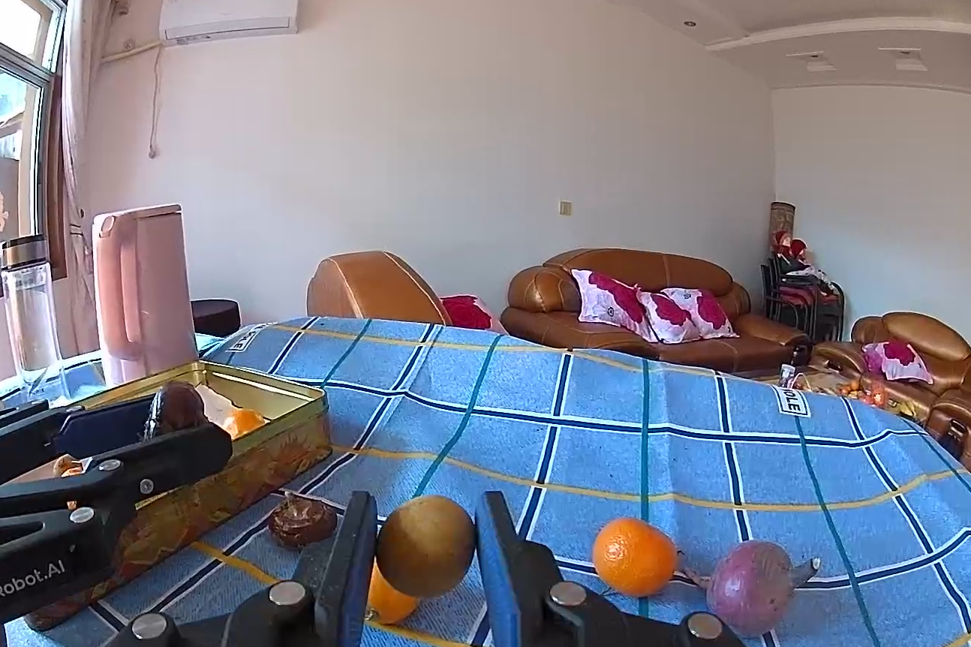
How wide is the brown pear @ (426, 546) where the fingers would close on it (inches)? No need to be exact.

I'd say 1 in.

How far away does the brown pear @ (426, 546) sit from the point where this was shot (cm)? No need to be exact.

Around 11 cm.

